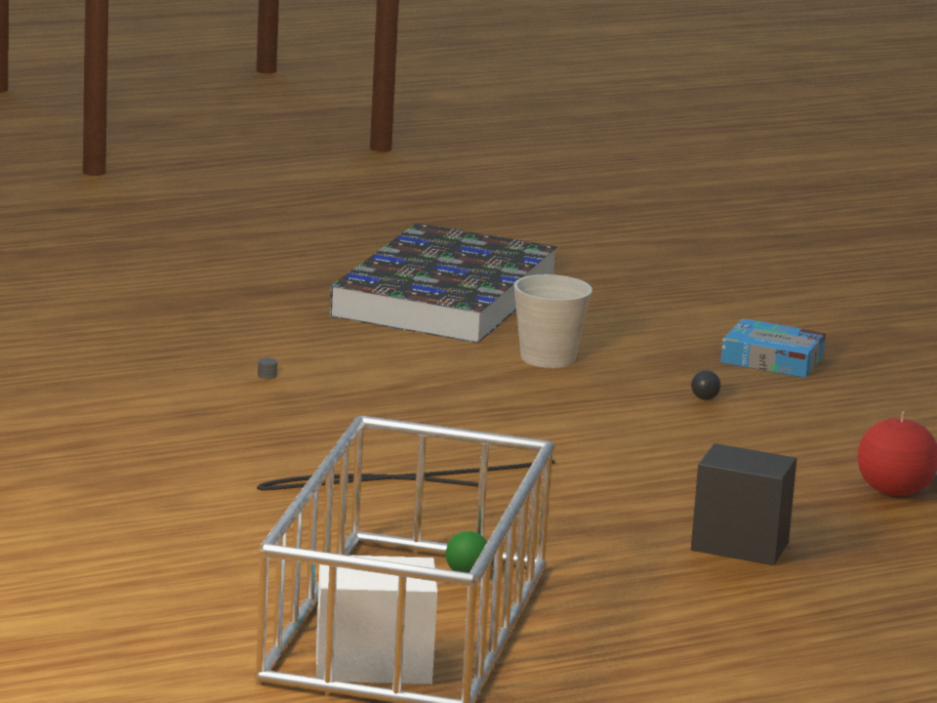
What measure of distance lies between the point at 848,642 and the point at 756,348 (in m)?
0.661

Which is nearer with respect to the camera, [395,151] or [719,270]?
[719,270]

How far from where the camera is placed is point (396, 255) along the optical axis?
345.8cm

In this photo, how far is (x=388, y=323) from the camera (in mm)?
3342

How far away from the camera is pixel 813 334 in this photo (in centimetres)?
331.2

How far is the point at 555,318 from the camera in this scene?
322.4 centimetres

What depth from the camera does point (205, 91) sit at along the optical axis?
416.9 cm

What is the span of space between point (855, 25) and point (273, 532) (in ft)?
7.881

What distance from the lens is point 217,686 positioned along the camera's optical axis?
99.17 inches

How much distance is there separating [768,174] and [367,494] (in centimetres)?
119.9

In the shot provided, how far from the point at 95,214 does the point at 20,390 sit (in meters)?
0.575

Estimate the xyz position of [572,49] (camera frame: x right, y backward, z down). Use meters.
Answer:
(0.148, -4.483, -0.431)

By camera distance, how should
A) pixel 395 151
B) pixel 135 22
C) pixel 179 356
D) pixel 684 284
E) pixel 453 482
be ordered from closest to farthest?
pixel 453 482
pixel 179 356
pixel 684 284
pixel 395 151
pixel 135 22

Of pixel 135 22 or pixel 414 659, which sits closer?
pixel 414 659

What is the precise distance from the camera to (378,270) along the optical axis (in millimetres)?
3404

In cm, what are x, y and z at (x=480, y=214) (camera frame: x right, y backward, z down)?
(1.4, -373.0, -16.3)

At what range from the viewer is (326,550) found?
2694 mm
